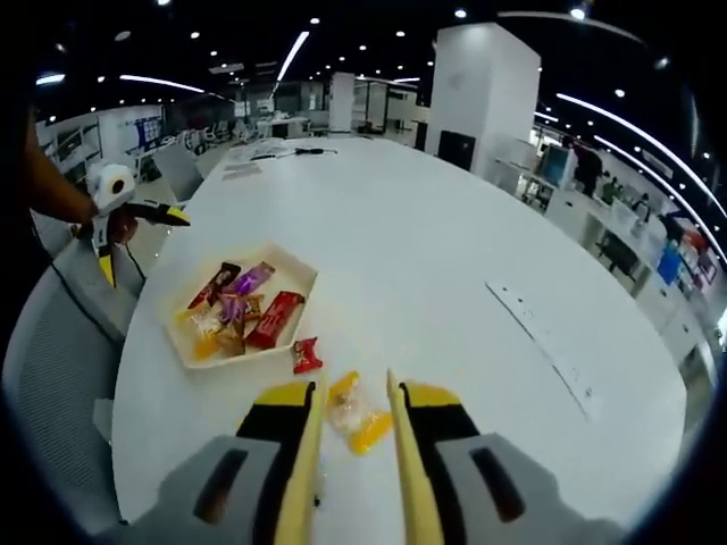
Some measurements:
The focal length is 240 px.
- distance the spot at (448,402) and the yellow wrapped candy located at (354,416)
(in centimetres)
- 13.3 cm.
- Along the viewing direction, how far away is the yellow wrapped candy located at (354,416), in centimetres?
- 18.8 cm.
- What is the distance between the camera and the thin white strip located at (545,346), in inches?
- 10.3 in.
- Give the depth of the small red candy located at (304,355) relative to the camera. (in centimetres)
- 23.4 cm.
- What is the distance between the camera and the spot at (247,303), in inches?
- 10.8 in.
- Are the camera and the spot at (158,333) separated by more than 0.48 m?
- No.
